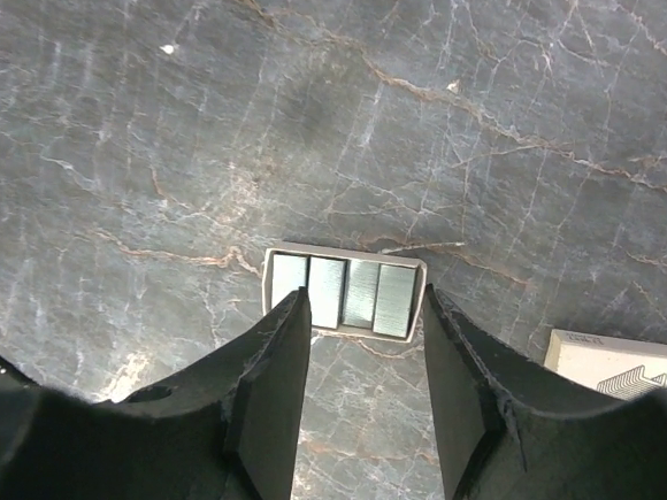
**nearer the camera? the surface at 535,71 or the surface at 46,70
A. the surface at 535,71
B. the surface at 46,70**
A. the surface at 535,71

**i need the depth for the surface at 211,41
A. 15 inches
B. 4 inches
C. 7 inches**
C. 7 inches

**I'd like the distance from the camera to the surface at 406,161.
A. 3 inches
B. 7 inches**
B. 7 inches

